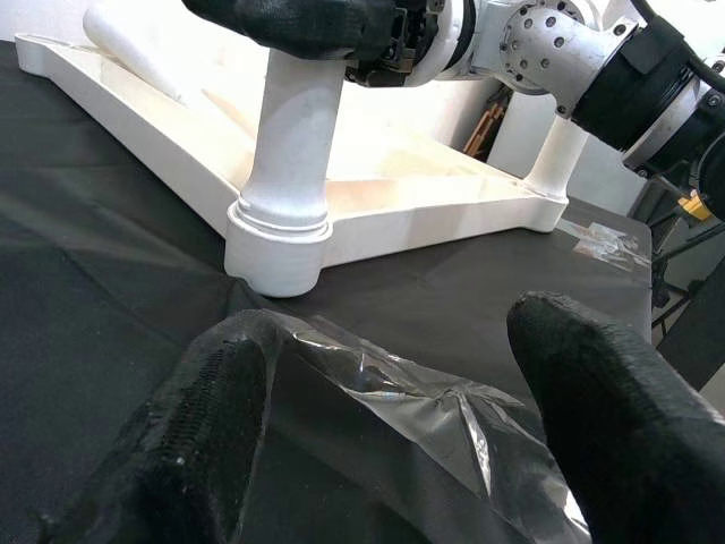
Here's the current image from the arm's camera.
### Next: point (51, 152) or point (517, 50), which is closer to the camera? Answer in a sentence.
Point (517, 50) sits closer.

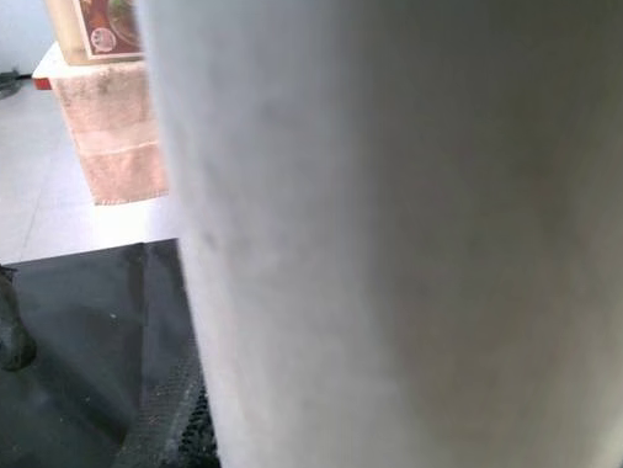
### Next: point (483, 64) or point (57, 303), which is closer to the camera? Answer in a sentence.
Point (483, 64) sits closer.

